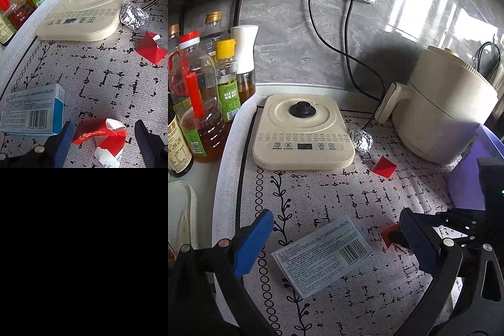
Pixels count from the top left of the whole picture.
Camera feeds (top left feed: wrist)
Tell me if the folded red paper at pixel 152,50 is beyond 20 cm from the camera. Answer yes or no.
no
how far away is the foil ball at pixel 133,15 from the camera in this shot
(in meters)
0.17
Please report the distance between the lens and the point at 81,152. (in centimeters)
14
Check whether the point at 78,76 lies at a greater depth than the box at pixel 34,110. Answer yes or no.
yes
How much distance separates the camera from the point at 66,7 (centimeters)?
27
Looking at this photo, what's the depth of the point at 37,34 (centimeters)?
25
